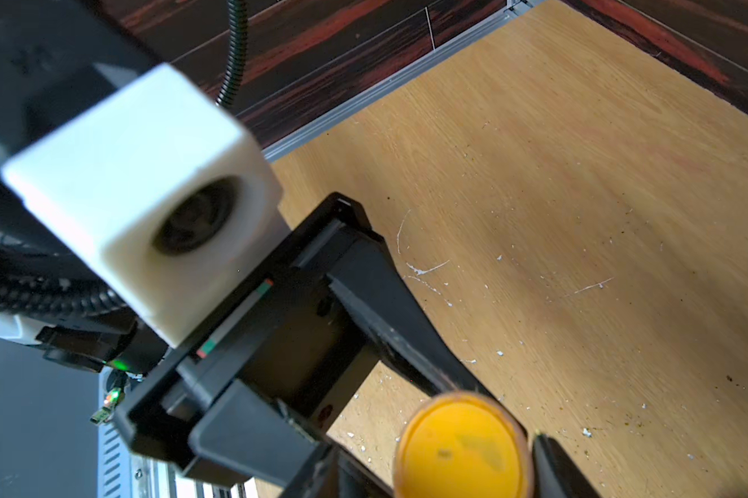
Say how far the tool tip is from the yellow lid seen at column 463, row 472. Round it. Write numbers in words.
One centimetre.
